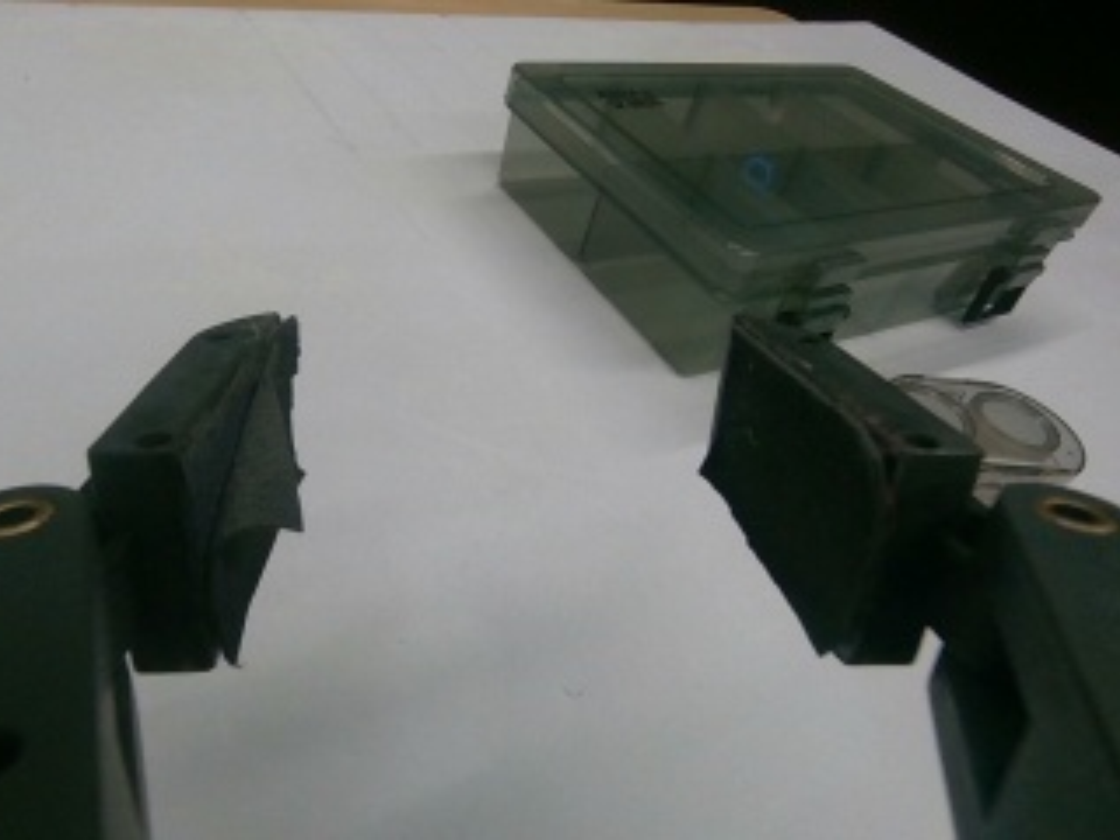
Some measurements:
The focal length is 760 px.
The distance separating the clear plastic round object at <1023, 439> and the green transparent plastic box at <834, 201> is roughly 0.104m.
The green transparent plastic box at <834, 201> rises 0.049m from the tabletop.
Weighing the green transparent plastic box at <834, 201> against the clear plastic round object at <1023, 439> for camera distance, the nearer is the clear plastic round object.
